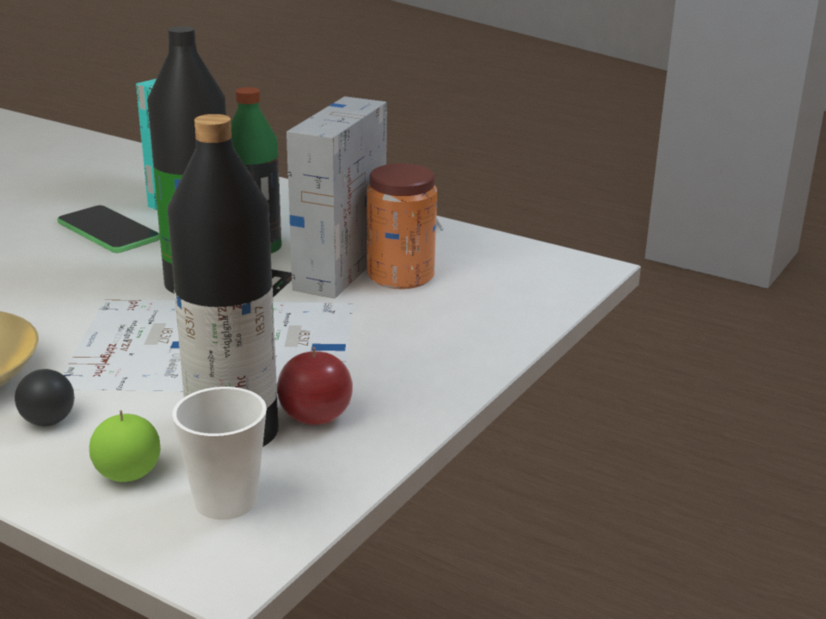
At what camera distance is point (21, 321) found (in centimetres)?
119.6

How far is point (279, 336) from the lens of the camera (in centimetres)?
125.9

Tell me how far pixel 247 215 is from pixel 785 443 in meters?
1.632

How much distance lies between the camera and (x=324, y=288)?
53.03 inches

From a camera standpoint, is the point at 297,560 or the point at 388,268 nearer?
the point at 297,560

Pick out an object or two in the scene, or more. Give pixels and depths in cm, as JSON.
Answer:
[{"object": "phone", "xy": [108, 229], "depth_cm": 151.0}, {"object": "ball", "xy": [44, 397], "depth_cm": 105.5}]

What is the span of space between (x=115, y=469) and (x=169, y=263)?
0.412 meters

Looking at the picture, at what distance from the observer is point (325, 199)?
129.5 centimetres

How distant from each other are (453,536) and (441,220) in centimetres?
66.7

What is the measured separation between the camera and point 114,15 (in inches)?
226.98

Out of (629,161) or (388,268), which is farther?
(629,161)

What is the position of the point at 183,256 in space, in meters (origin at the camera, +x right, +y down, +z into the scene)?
(-0.198, -0.046, 0.966)

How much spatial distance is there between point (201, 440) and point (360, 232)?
1.729ft

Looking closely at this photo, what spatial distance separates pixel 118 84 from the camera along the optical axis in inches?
180.54

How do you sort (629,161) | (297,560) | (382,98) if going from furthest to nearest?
1. (382,98)
2. (629,161)
3. (297,560)

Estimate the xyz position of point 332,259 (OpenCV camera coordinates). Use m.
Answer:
(-0.095, -0.060, 1.325)

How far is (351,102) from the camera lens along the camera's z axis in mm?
1382

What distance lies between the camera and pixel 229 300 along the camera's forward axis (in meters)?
0.976
